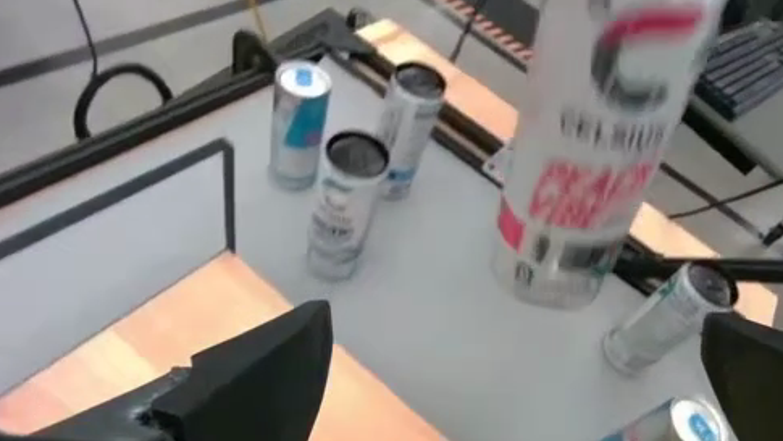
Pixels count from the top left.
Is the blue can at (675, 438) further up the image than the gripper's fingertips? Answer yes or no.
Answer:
no
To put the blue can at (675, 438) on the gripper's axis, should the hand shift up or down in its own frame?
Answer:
down
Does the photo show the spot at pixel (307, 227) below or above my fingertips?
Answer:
above
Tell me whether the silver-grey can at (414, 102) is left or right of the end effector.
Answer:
left
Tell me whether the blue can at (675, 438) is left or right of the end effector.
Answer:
right
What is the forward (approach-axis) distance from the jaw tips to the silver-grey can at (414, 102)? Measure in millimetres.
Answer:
approximately 433 mm
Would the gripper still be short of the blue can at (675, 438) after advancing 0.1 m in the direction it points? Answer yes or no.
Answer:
yes
